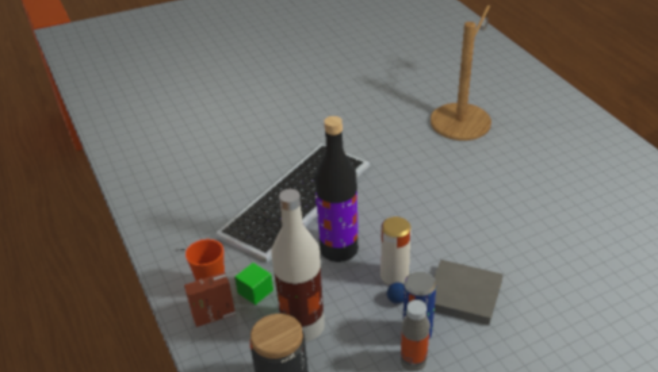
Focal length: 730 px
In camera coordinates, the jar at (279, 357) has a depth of 1.10 meters.
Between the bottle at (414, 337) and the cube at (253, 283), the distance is 0.32 meters.
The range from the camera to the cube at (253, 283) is 1.32 meters.
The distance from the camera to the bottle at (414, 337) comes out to 1.15 meters.
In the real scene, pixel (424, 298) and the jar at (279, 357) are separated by 0.25 meters, point to point.
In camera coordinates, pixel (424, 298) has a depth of 1.17 meters.
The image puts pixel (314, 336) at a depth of 1.27 meters.
